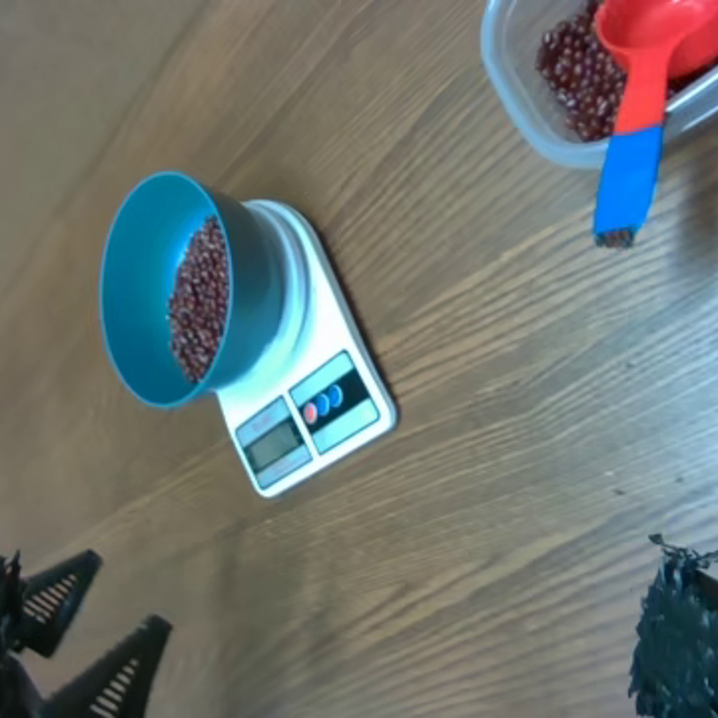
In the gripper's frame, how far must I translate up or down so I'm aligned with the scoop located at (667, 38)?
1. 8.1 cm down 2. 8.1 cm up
2

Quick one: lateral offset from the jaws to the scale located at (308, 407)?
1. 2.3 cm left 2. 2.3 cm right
1

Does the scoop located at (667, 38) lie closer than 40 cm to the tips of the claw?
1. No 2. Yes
2

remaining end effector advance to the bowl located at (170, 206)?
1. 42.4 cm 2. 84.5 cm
1

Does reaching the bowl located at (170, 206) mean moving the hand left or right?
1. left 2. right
1

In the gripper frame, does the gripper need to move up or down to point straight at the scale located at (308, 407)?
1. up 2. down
2

